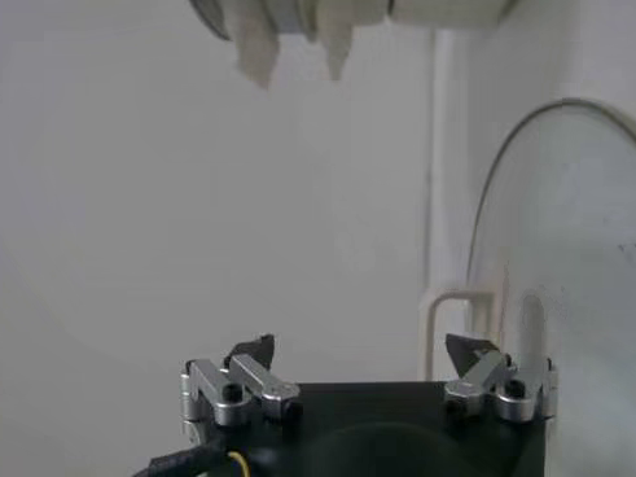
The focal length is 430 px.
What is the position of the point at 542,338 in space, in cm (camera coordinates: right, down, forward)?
(13.1, 5.9, 24.1)

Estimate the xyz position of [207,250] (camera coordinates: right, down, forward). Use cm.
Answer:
(-17.0, 1.9, 66.9)

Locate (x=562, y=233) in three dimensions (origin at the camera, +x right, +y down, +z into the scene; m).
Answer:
(0.132, -0.002, 0.221)

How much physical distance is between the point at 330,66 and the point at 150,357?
1.857ft

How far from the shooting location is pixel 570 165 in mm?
215

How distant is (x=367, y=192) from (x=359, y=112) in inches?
4.69

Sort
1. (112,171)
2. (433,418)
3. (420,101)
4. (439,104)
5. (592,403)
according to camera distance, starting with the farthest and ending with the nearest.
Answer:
(112,171) → (420,101) → (439,104) → (592,403) → (433,418)

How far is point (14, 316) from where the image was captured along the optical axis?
2.329 feet

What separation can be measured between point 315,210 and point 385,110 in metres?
0.180

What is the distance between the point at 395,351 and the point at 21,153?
0.661 m

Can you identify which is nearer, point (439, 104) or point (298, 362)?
point (439, 104)

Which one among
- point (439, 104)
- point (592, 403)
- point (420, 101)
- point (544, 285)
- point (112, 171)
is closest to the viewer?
point (592, 403)

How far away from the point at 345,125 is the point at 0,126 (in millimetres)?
537

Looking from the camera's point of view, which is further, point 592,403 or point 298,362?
point 298,362

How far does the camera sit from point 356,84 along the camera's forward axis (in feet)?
2.062

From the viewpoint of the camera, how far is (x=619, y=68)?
18.0cm

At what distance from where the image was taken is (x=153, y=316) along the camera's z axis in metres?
0.685

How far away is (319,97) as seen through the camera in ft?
2.087

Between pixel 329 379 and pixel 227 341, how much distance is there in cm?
17.1

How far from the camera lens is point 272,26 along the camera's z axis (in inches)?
11.69

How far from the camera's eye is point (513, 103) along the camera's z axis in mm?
298

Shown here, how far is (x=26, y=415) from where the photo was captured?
721 mm

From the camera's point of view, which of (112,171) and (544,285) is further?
(112,171)
